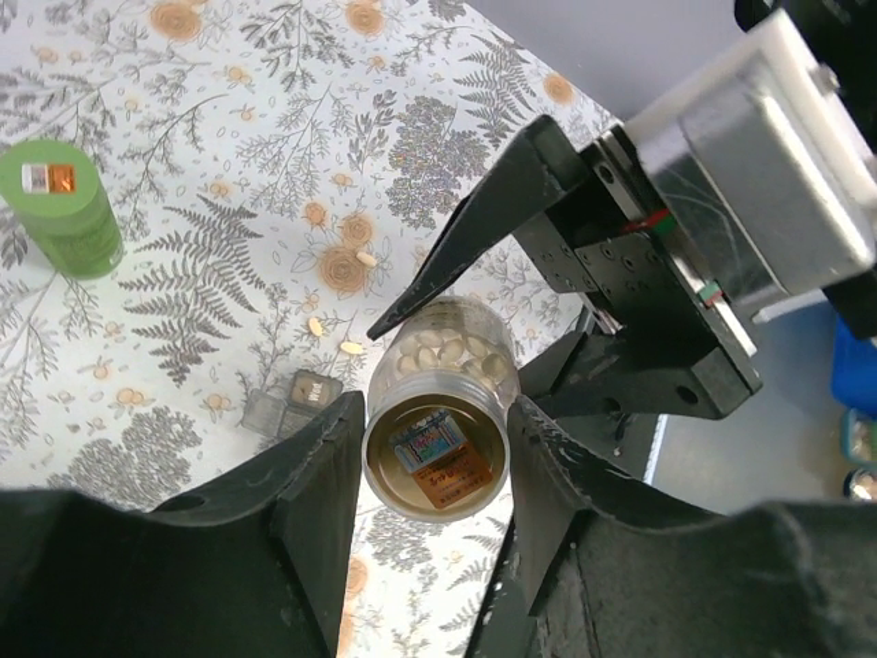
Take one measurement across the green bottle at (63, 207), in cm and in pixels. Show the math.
True span ≈ 5.5 cm
Edges: (27, 233), (99, 182)
Apparent span = √((99 − 27)² + (233 − 182)²) = 88 px
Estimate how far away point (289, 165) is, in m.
0.478
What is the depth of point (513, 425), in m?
0.133
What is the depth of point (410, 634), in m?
0.420
